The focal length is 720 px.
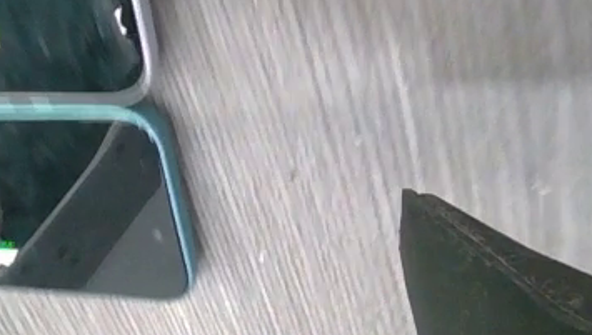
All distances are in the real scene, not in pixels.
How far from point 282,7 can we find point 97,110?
6.0 cm

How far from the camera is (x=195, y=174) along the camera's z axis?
21.2 cm

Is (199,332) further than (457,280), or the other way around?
(199,332)

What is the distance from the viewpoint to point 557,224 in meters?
0.21

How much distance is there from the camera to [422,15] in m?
0.17

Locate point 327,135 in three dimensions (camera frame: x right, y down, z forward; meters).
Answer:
(0.008, -0.009, 0.199)

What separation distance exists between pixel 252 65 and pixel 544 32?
0.07m

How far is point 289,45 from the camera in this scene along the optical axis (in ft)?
0.60

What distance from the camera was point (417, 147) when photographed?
0.20 metres

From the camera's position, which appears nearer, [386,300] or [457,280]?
[457,280]

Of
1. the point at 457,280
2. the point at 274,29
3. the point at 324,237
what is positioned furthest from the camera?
the point at 324,237

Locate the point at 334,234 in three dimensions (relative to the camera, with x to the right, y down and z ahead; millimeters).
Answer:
(11, 20, 220)

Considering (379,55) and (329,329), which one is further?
(329,329)

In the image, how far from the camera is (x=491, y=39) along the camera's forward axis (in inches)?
6.97

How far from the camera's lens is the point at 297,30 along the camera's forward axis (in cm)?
18.1

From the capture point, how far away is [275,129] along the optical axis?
0.20 metres

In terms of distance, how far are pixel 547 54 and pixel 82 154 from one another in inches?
4.99

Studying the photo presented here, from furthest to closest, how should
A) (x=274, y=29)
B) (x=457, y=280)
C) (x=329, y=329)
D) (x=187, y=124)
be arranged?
(x=329, y=329) > (x=187, y=124) > (x=274, y=29) > (x=457, y=280)

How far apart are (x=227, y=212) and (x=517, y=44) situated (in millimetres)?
95

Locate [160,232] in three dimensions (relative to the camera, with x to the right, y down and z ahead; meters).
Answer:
(-0.042, 0.020, 0.224)

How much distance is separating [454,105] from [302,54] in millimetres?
41

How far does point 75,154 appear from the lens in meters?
0.20

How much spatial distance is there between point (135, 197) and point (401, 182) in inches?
3.06
